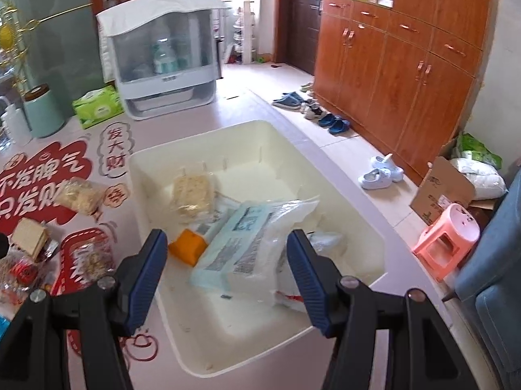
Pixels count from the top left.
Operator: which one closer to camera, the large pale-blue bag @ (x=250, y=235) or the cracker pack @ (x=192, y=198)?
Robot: the large pale-blue bag
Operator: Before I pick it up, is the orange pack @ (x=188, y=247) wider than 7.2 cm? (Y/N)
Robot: N
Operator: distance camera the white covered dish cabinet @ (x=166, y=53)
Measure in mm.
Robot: approximately 502 mm
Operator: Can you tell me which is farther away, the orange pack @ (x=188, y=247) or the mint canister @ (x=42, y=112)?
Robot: the mint canister
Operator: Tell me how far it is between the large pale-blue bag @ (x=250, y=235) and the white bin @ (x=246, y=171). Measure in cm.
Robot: approximately 16.6 cm
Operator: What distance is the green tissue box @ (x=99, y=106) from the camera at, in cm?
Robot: approximately 55.5 cm
